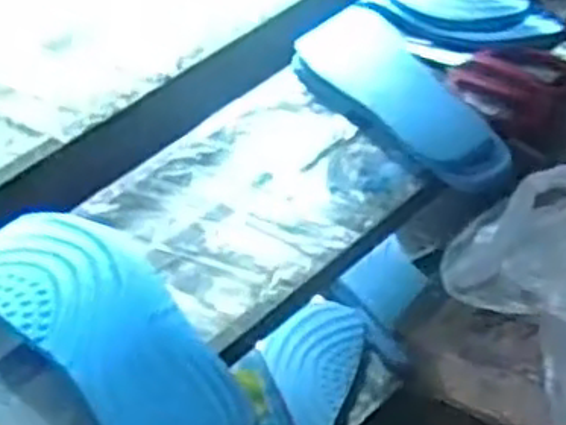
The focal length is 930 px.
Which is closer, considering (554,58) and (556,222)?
(556,222)

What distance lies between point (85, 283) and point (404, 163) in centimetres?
24.8

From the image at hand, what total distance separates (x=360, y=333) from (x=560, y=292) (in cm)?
31.9

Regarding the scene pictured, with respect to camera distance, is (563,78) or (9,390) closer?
(9,390)

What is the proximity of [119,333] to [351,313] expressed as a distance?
28.6cm

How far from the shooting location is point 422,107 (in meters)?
0.715

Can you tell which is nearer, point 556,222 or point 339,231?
point 556,222

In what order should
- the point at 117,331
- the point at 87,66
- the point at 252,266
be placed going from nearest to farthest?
the point at 87,66 < the point at 117,331 < the point at 252,266

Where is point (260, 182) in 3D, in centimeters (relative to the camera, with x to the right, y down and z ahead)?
(-1.6, -2.2, 71.5)

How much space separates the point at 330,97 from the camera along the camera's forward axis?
0.770 metres

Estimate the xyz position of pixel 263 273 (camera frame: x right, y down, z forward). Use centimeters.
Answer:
(-1.3, 4.3, 64.6)

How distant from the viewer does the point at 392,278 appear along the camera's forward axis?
86.7cm

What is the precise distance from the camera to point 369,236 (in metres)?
0.661

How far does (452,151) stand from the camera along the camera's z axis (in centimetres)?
67.3

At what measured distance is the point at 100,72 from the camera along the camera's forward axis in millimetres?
496

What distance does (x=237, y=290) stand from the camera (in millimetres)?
644

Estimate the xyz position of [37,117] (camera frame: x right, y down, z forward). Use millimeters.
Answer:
(-118, -46, 480)

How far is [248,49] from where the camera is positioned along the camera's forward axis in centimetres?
51.5

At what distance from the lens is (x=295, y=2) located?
515 mm

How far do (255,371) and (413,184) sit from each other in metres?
0.186

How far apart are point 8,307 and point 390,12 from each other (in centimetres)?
40.3

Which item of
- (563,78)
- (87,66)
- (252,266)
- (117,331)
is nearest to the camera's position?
(87,66)

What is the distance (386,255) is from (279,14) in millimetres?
409
